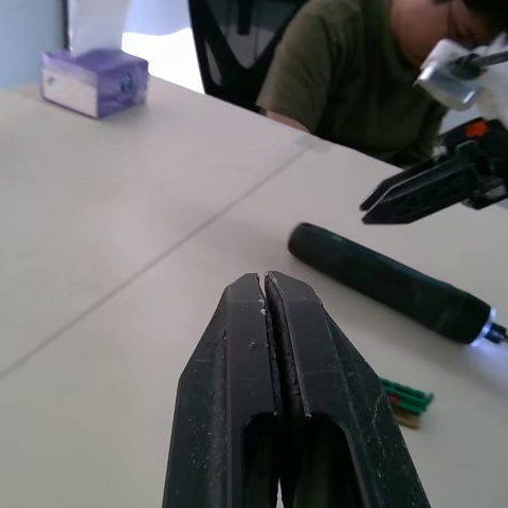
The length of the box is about 6 in.
